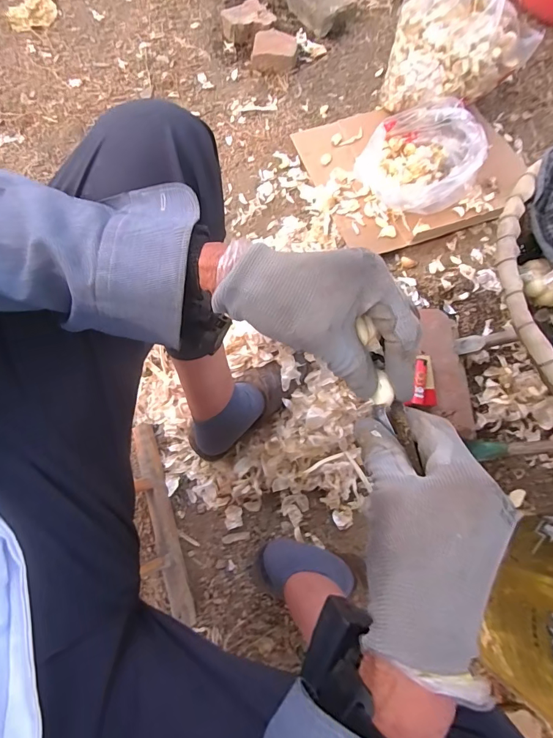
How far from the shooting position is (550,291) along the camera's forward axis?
1.635ft

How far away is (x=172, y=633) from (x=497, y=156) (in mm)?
1180

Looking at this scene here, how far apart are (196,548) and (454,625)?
55.5 cm

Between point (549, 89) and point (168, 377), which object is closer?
point (168, 377)

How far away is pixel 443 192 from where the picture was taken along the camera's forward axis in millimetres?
884

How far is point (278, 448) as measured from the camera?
687 millimetres

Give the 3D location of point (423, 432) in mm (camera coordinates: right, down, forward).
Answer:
(93, 40, 274)

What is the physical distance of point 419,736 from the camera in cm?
20.3

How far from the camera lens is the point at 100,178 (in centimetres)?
31.1

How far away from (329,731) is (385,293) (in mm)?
226

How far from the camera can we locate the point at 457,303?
0.874m

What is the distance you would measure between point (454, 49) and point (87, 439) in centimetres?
107.4

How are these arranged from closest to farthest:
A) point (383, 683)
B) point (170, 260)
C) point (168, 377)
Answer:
point (383, 683) → point (170, 260) → point (168, 377)

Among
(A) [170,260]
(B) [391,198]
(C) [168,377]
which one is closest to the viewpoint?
(A) [170,260]

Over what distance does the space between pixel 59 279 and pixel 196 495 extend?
0.531 m

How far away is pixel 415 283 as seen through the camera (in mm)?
868

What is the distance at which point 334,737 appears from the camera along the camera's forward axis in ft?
0.664

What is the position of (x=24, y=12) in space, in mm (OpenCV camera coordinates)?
(-735, -1038, 1018)

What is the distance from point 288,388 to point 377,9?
120.6 centimetres

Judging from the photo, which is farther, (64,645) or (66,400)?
(66,400)

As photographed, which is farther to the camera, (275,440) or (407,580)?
(275,440)

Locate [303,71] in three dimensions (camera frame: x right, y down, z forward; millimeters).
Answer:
(70, -799, 1024)

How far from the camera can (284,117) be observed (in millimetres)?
980
